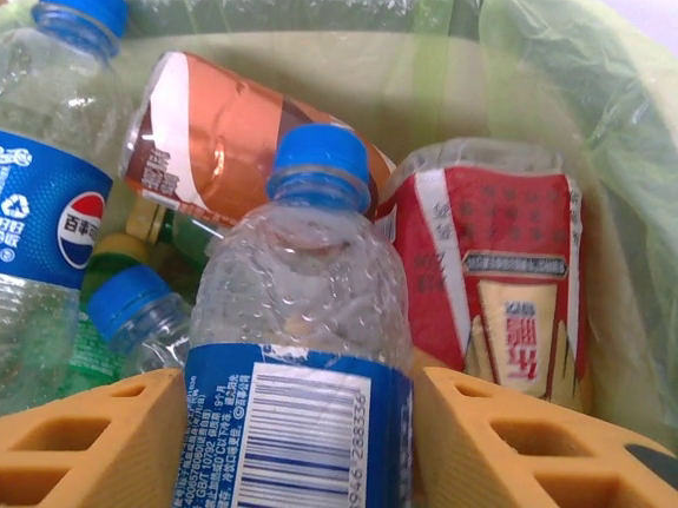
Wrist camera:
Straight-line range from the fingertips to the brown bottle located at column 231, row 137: nine centimetres.
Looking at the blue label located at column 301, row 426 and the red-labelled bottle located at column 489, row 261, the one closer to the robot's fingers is the blue label.
